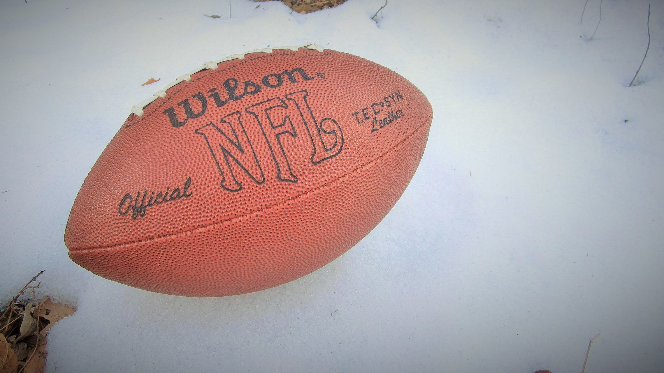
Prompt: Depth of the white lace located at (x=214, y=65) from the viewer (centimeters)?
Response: 35.3 cm

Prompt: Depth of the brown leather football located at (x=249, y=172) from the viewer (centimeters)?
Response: 29.7 cm

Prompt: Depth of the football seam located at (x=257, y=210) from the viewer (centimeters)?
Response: 30.0 cm

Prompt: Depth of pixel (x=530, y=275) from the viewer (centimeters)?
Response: 41.0 cm

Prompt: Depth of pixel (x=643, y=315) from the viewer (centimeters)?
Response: 39.1 cm

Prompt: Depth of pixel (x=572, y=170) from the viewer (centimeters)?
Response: 47.4 cm

